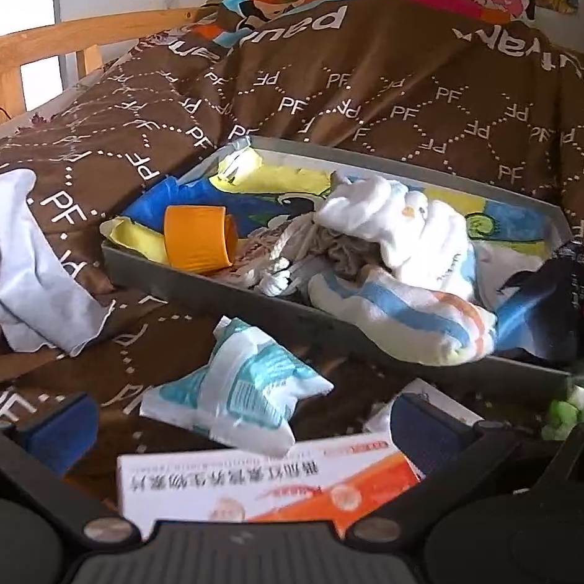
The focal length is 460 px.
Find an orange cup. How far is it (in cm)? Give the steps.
Position in the image: (198, 239)
Endpoints: (200, 205), (200, 274)
Size in the image = 274 − 205 = 69 px
Physical size ≈ 4.7 cm
Distance from the camera = focal length × physical size / size in the image = 460 × 4.7 / 69 = 31.3 cm
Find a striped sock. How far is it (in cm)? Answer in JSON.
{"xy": [400, 311], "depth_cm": 22.9}
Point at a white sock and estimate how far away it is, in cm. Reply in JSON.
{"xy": [393, 221], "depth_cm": 25.9}
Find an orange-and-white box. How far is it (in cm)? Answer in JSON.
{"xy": [269, 488], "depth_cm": 17.3}
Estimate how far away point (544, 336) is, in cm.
23.8
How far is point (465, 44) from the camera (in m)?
0.56
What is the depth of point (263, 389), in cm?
20.4
